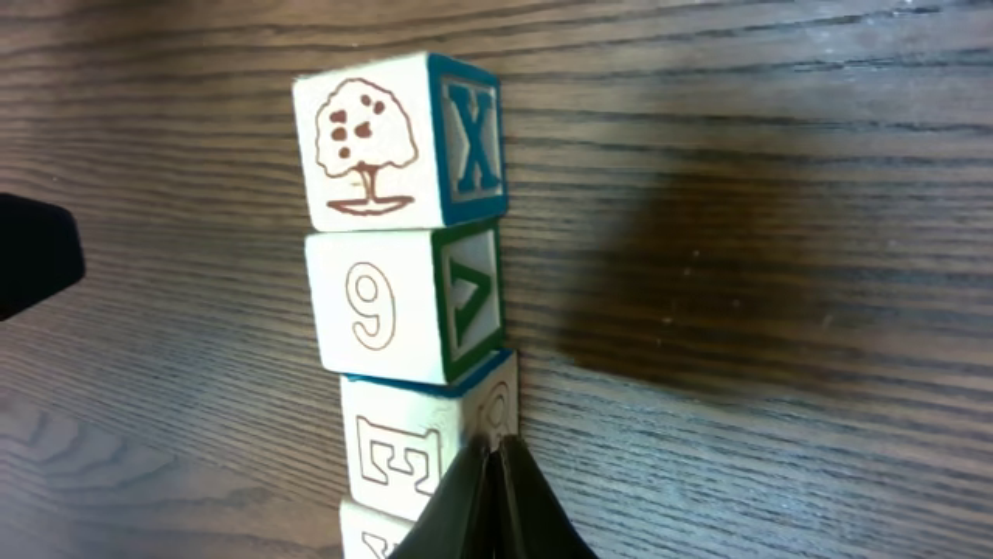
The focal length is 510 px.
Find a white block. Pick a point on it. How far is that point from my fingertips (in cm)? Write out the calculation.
Where the fingertips would meet: at (491, 462), depth ≈ 9.5 cm
White block: at (411, 424), depth ≈ 10.0 cm
Forward = object depth - fingertip depth = 10.0 - 9.5 = 0.5 cm
Right of the fingertips ≈ -1.6 cm
Down from the fingertips ≈ -0.6 cm
Distance = sqrt(forward^2 + right^2 + down^2) = sqrt(0.5^2 + (-1.6)^2 + (-0.6)^2) = 1.8 cm
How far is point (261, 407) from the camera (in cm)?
16.4
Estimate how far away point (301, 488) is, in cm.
16.5
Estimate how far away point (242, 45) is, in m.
0.136
